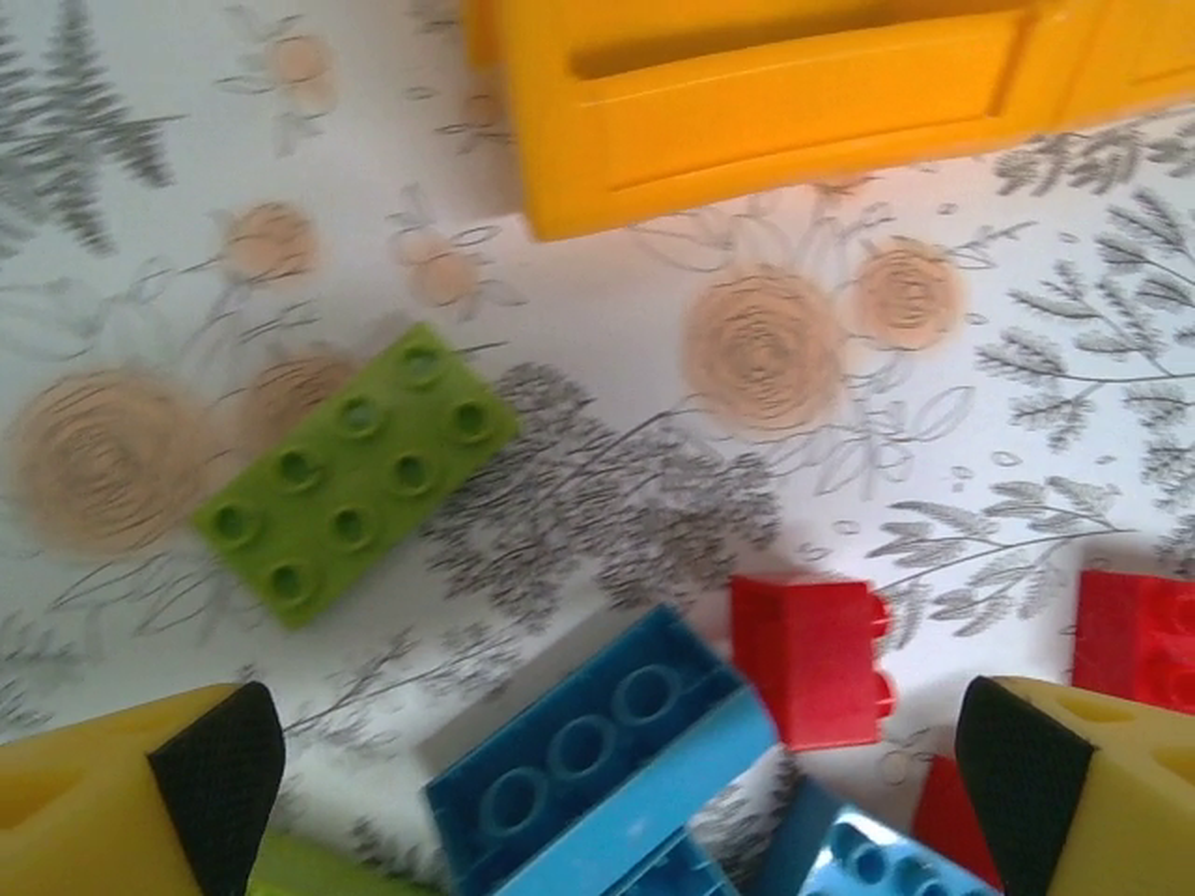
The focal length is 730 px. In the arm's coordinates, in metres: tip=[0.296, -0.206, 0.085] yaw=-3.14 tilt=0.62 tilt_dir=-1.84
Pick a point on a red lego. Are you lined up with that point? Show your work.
Red lego: pixel (803, 639)
Going straight down, the gripper lands at: (558, 647)
Error right in the picture ≈ 0.044 m
Error up in the picture ≈ 0.004 m
Picture right, in the arm's axes = (cos(yaw), sin(yaw)) = (cos(-3.14), sin(-3.14)) = (-1.000, -0.002)
Picture up, in the arm's axes = (-sin(yaw), cos(yaw)) = (0.002, -1.000)
Move = error right * picture right + error up * picture up = 0.044 * (-1.000, -0.002) + 0.004 * (0.002, -1.000) = (-0.044, -0.004) m
New position = tip + move = (0.296, -0.206) + (-0.044, -0.004) = (0.252, -0.210) m
Distance to move = sqrt((-0.044)^2 + (-0.004)^2) = 0.044 m
Lined up (within 0.02 m)? 0.044 >= 0.02, so no
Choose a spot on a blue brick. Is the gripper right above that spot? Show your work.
Blue brick: pixel (604, 770)
Going straight down, the gripper lands at: (558, 647)
Error right in the picture ≈ 0.005 m
Error up in the picture ≈ -0.019 m
Picture right, in the arm's axes = (cos(yaw), sin(yaw)) = (cos(-3.14), sin(-3.14)) = (-1.000, -0.002)
Picture up, in the arm's axes = (-sin(yaw), cos(yaw)) = (0.002, -1.000)
Move = error right * picture right + error up * picture up = 0.005 * (-1.000, -0.002) + (-0.019) * (0.002, -1.000) = (-0.005, 0.019) m
New position = tip + move = (0.296, -0.206) + (-0.005, 0.019) = (0.291, -0.187) m
Distance to move = sqrt((-0.005)^2 + 0.019^2) = 0.01965 m
Lined up (within 0.02 m)? 0.01965 < 0.02, so yes
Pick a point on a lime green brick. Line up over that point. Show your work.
Lime green brick: pixel (363, 471)
Going straight down, the gripper lands at: (558, 647)
Error right in the picture ≈ -0.042 m
Error up in the picture ≈ 0.038 m
Picture right, in the arm's axes = (cos(yaw), sin(yaw)) = (cos(-3.14), sin(-3.14)) = (-1.000, -0.002)
Picture up, in the arm's axes = (-sin(yaw), cos(yaw)) = (0.002, -1.000)
Move = error right * picture right + error up * picture up = -0.042 * (-1.000, -0.002) + 0.038 * (0.002, -1.000) = (0.042, -0.038) m
New position = tip + move = (0.296, -0.206) + (0.042, -0.038) = (0.338, -0.244) m
Distance to move = sqrt(0.042^2 + (-0.038)^2) = 0.057 m
Lined up already (within 0.02 m)? 0.057 >= 0.02, so no
